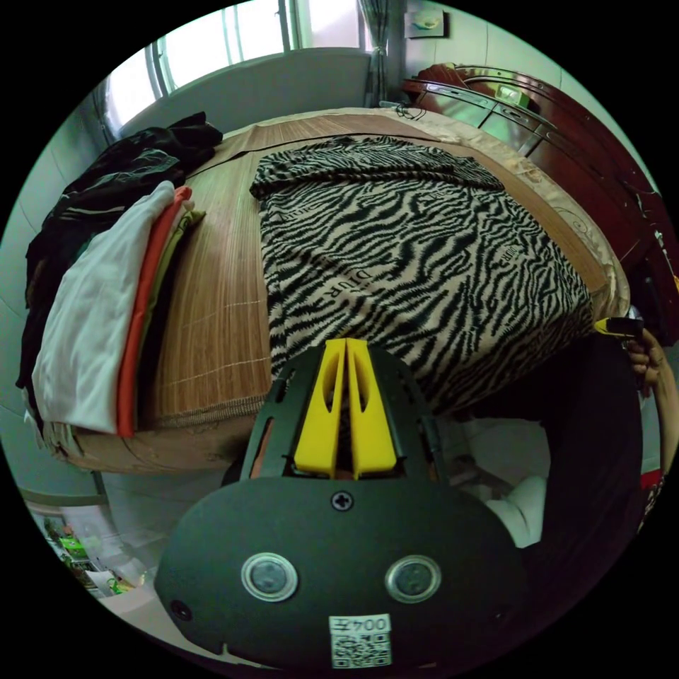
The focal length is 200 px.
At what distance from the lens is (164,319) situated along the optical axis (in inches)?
9.21

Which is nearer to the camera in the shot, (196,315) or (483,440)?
(196,315)

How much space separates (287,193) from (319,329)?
324mm

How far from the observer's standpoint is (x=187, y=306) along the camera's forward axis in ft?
0.781

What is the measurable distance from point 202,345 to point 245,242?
17.7 cm

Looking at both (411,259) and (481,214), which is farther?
(481,214)

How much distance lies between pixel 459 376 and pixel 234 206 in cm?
50.7

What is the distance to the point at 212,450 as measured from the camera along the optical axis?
204 mm

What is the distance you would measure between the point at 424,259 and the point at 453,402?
0.195 metres

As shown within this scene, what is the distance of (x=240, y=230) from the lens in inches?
11.40

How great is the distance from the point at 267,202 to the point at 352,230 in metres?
0.190

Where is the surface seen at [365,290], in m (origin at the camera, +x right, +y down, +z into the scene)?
(0.028, -0.066, 0.230)

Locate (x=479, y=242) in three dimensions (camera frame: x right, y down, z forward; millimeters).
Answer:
(233, -176, 263)

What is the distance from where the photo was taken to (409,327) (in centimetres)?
20.9

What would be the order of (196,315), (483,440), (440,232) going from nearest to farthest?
(196,315) < (440,232) < (483,440)

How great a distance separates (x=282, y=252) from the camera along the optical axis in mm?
259

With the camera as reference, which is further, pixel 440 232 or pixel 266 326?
pixel 440 232

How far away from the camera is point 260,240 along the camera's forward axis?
0.275m

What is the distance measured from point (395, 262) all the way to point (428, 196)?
0.751 ft

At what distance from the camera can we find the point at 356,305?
22.2 centimetres

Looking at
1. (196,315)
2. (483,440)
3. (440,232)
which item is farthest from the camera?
(483,440)

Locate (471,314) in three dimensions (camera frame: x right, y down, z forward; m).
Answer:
(0.161, -0.040, 0.215)

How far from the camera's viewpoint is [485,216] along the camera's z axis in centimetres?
29.4
